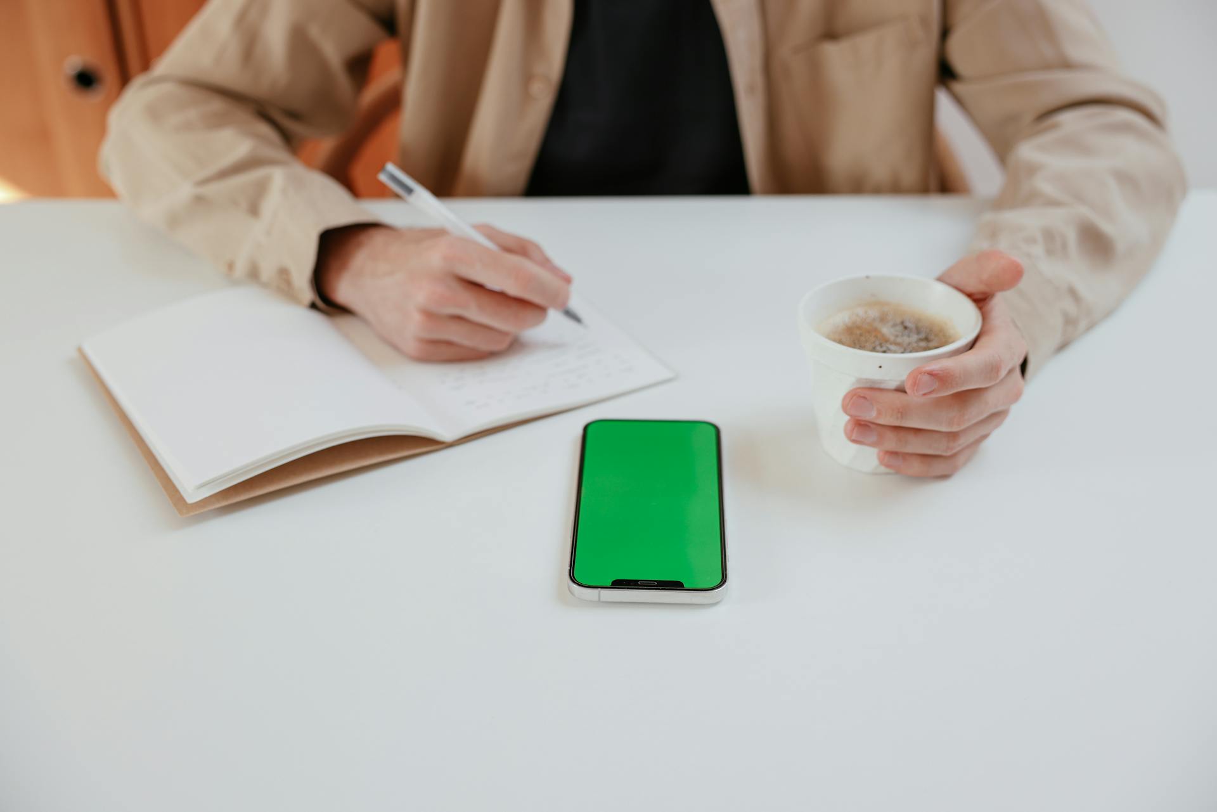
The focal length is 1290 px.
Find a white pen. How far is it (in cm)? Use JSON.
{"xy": [440, 211], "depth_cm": 73.5}
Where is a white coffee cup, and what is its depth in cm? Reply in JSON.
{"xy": [871, 364], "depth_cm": 60.5}
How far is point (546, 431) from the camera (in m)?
0.68
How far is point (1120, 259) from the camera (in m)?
0.79
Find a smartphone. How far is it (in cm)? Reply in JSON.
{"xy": [649, 513], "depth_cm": 61.3}
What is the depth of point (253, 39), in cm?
91.4
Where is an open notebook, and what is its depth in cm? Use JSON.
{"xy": [329, 388], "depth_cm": 67.7}
